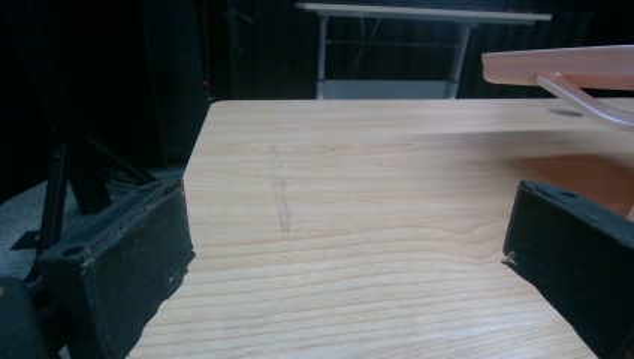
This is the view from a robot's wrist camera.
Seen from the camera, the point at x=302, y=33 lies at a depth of 1400mm.
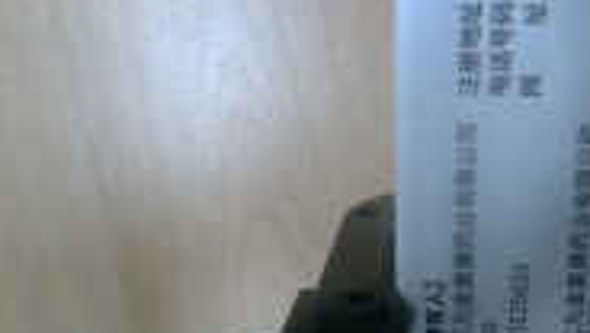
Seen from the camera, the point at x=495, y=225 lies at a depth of 72mm.
